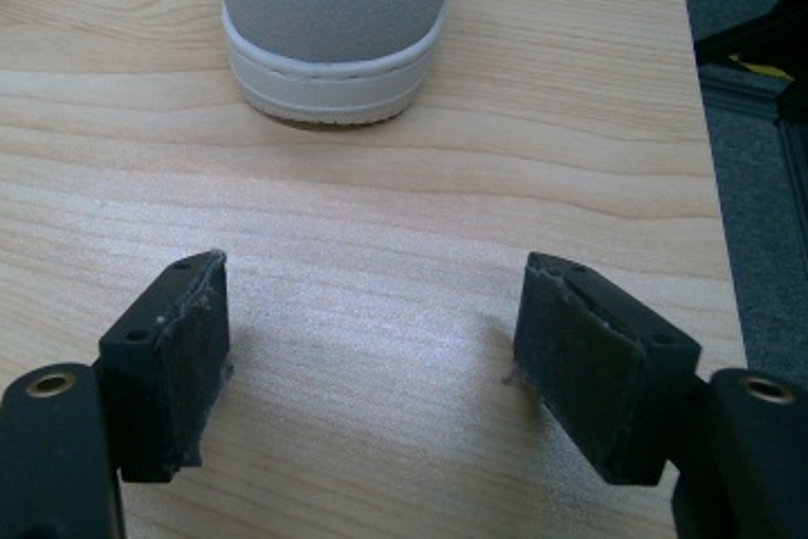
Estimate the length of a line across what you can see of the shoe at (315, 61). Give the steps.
Real span ≈ 5.2 cm
Edges: (232, 61), (429, 61)
Apparent span = 429 − 232 = 197 px
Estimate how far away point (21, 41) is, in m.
0.156
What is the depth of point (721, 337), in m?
0.109
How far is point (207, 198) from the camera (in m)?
0.126
